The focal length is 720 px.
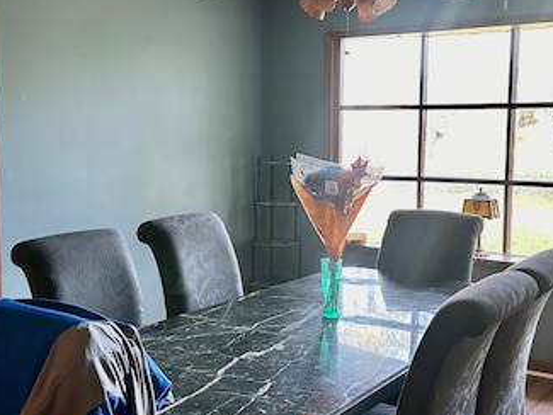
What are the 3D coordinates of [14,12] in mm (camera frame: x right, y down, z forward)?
(-1306, -973, 3623)

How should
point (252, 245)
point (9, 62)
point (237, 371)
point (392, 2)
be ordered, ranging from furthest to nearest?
point (252, 245) > point (9, 62) > point (392, 2) > point (237, 371)

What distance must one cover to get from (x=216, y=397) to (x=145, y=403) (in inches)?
14.0

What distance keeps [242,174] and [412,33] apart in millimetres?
1548

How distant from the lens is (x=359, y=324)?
2703 mm

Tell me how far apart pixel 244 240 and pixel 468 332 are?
356 cm

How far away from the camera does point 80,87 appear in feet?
13.0

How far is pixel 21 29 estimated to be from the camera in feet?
12.0

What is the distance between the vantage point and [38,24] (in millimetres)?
3739

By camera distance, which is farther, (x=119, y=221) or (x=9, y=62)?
(x=119, y=221)

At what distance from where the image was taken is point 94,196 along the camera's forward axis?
13.5ft

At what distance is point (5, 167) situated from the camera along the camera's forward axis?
3.63 m

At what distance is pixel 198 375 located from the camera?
2.17 meters

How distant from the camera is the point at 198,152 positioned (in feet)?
15.8

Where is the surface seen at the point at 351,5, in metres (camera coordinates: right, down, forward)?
(0.29, -0.77, 2.76)

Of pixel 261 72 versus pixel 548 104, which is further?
pixel 261 72

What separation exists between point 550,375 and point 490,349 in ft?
7.34

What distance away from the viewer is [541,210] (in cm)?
430

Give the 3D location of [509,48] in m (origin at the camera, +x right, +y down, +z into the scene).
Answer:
(1.41, -0.96, 4.34)

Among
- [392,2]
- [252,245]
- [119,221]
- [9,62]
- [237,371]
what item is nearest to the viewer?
[237,371]

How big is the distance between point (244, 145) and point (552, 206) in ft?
7.04

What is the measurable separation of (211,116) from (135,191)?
33.3 inches

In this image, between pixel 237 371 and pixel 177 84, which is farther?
pixel 177 84
